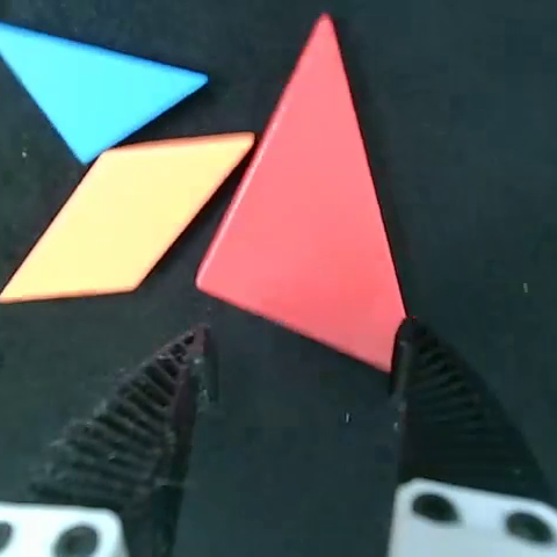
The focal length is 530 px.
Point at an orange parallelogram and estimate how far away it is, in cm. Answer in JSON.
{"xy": [131, 215], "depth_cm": 13.3}
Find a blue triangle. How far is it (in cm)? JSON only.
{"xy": [89, 80], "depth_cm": 11.8}
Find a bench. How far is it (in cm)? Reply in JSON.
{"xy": [541, 140], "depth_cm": 13.3}
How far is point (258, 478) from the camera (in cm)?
17.8
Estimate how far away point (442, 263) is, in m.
0.15
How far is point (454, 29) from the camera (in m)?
0.12
